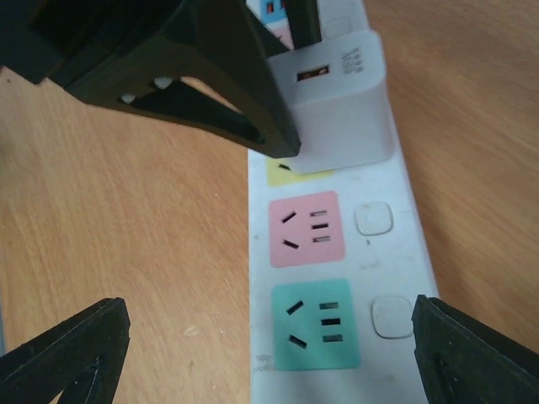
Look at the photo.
1 in: is the white square button seen at [373, 215] wider than that? (yes/no) No
need width of the plug seen at [330, 80]
(Unit: inches) 1.3
From this vantage point, how far off is the long white power strip seen at [339, 263] (inches)? 5.5
Give the depth of the white square button seen at [373, 215] relative to the camera. (Unit: inches) 5.7
Report the longest visible dimension of the plug seen at [330, 80]. (Unit: inches) 2.1
How far from the plug seen at [330, 80] is the long white power strip seen at [339, 263] (inches)? 2.9
